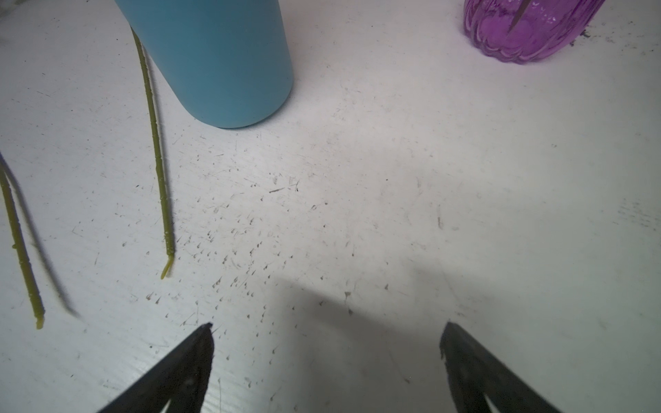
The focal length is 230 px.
Aim at the blue vase image vertical direction - up
distance camera to the blue vase - 139 mm
the blue vase horizontal side vs hand - left
